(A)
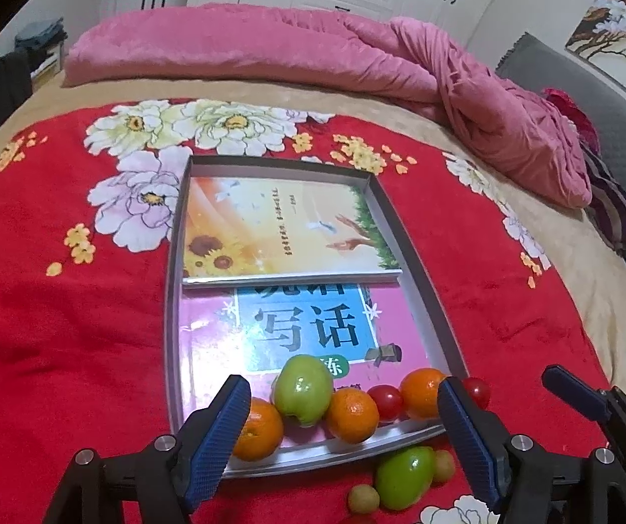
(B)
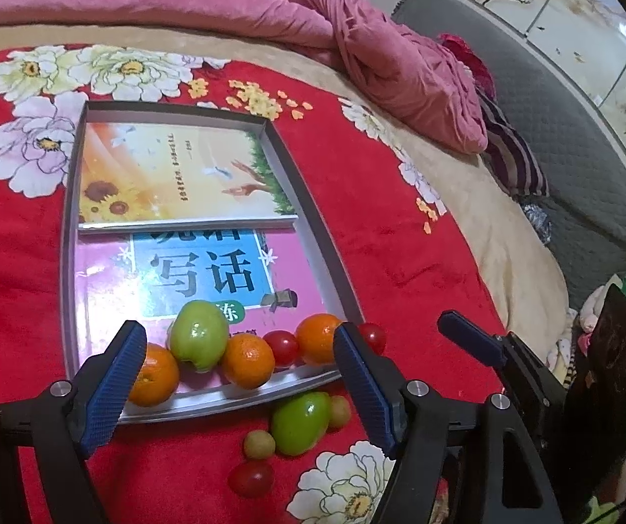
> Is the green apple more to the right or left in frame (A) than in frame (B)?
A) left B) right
B
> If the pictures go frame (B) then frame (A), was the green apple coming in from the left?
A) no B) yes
B
